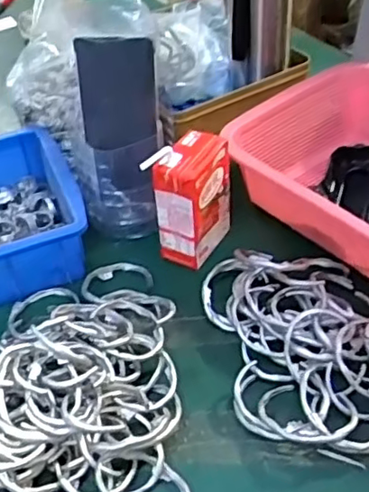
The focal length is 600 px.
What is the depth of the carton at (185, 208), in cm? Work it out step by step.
Endpoints: (179, 139), (207, 258)
Actual size ≈ 11.2 cm
Size in the image = √((207 − 179)² + (258 − 139)²) = 122 px
Distance from the camera = focal length × actual size ÷ size in the image = 600 × 11.2 ÷ 122 = 55.1 cm
